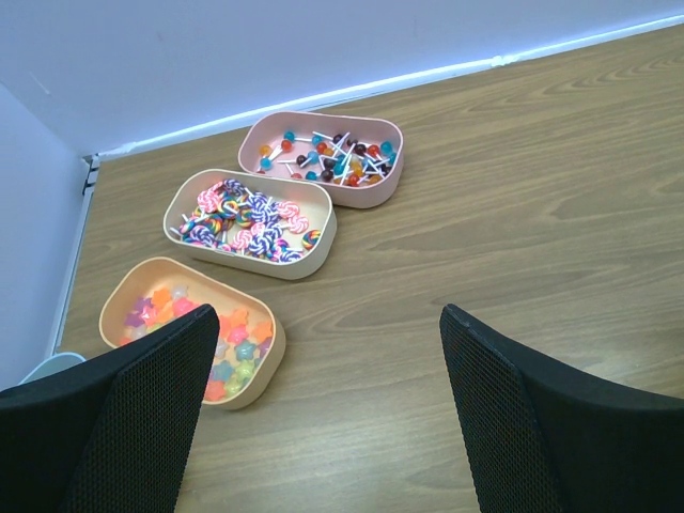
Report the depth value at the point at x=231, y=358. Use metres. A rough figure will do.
0.41 metres.
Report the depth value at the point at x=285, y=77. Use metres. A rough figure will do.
0.56 metres.
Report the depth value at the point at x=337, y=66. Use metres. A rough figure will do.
0.55 metres.
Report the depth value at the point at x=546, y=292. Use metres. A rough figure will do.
0.39 metres.
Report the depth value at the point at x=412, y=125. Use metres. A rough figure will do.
0.52 metres.
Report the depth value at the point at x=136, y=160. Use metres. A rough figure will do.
0.59 metres.
